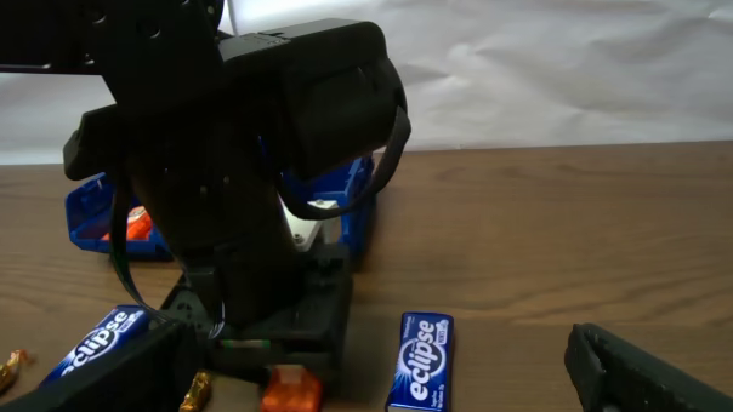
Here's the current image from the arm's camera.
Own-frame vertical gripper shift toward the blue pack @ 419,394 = Down.
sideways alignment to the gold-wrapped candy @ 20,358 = 0.30 meters to the left.
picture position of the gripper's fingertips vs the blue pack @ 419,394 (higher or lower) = Higher.
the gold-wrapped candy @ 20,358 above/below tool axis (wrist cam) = 0.19 meters down.
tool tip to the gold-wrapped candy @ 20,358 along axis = 0.14 meters.
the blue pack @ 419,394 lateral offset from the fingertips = 0.02 meters to the right.
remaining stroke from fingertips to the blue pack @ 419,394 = 0.08 meters.
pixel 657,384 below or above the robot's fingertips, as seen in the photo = Below.
